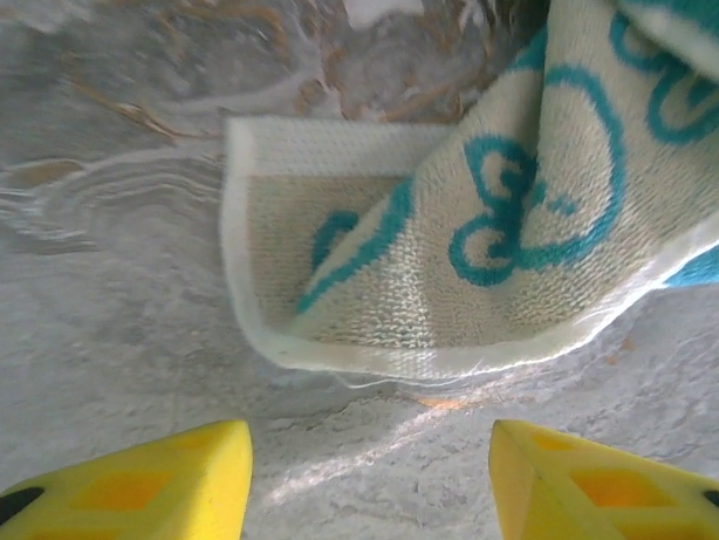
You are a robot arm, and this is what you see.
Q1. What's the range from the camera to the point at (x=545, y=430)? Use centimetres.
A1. Approx. 8.4 cm.

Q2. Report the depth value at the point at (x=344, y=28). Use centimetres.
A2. Approx. 11.9 cm.

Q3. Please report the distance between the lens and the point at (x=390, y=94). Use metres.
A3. Approx. 0.123 m.

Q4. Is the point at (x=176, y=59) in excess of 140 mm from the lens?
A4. No.

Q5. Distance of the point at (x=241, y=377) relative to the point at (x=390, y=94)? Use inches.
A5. Approx. 3.3 in.

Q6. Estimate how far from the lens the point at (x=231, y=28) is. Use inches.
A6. Approx. 4.5 in.

